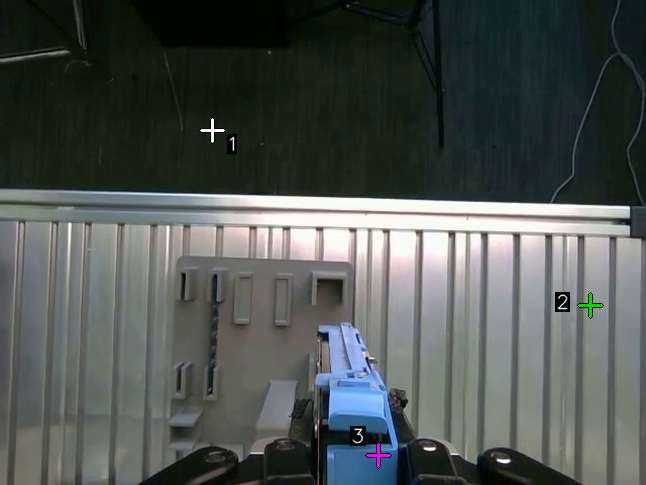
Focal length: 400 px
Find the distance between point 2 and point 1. 114.1 centimetres
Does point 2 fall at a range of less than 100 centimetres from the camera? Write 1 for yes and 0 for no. 1
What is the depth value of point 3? 11.7 centimetres
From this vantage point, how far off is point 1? 128.0 centimetres
